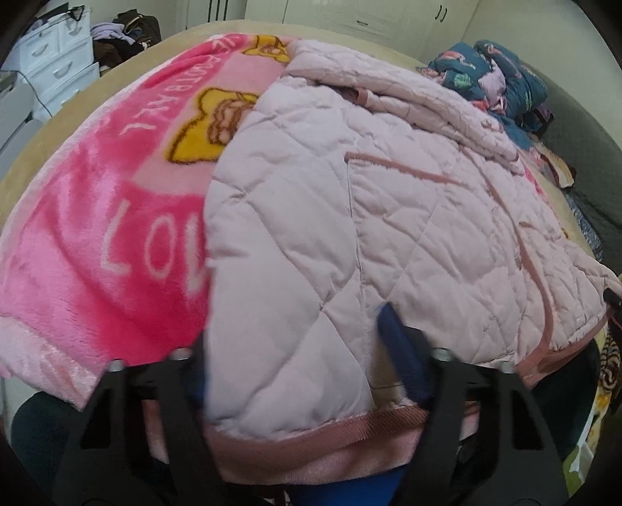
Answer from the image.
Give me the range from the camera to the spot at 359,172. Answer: 16.4 centimeters.
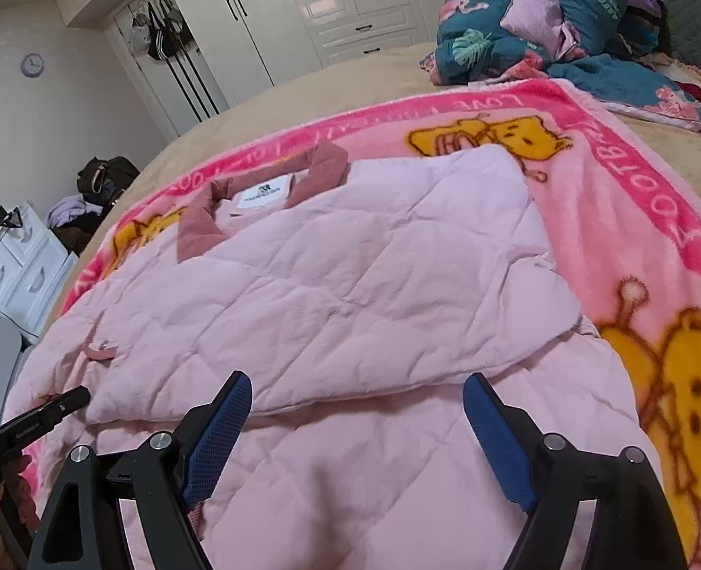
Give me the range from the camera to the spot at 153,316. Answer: 23.7 centimeters.
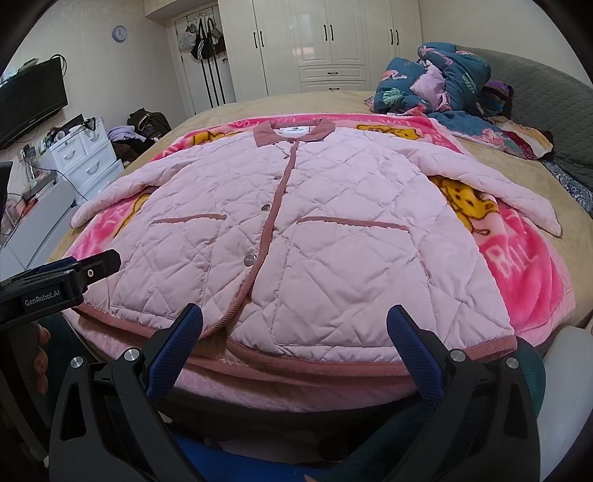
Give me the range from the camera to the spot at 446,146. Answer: 52.4 centimeters.
